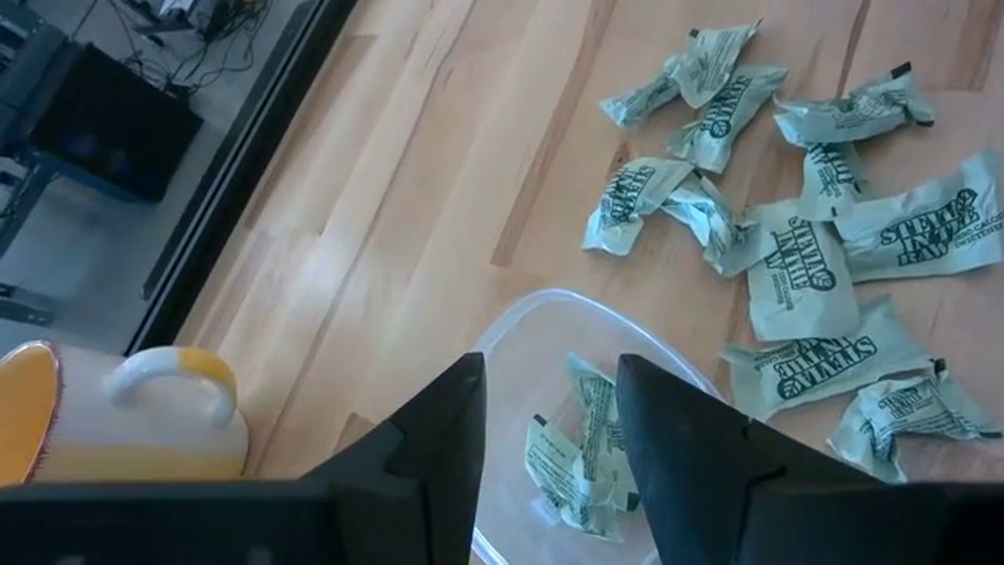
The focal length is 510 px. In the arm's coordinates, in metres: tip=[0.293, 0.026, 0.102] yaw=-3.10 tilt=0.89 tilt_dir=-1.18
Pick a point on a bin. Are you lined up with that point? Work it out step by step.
Bin: pixel (518, 328)
Going straight down, the gripper lands at: (638, 450)
Gap right in the image ≈ -0.049 m
Gap up in the image ≈ 0.058 m
Image right, in the arm's axes = (cos(yaw), sin(yaw)) = (cos(-3.10), sin(-3.10)) = (-0.999, -0.042)
Image up, in the arm's axes = (-sin(yaw), cos(yaw)) = (0.042, -0.999)
Move = gap right × image right + gap up × image up = -0.049 × (-0.999, -0.042) + 0.058 × (0.042, -0.999) = (0.051, -0.056) m
Goal = tip + move = (0.293, 0.026) + (0.051, -0.056) = (0.344, -0.030) m
Length of the move = √(0.051² + (-0.056)²) = 0.076 m
Lined up (within 0.02 m)? 0.076 ≥ 0.02, so no
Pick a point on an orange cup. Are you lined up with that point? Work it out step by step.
Orange cup: pixel (94, 416)
Going straight down, the gripper lands at: (638, 450)
Gap right in the image ≈ -0.207 m
Gap up in the image ≈ 0.014 m
Image right, in the arm's axes = (cos(yaw), sin(yaw)) = (cos(-3.10), sin(-3.10)) = (-0.999, -0.042)
Image up, in the arm's axes = (-sin(yaw), cos(yaw)) = (0.042, -0.999)
Move = gap right × image right + gap up × image up = -0.207 × (-0.999, -0.042) + 0.014 × (0.042, -0.999) = (0.207, -0.005) m
Goal = tip + move = (0.293, 0.026) + (0.207, -0.005) = (0.500, 0.021) m
Length of the move = √(0.207² + (-0.005)²) = 0.207 m
Lined up (within 0.02 m)? 0.207 ≥ 0.02, so no
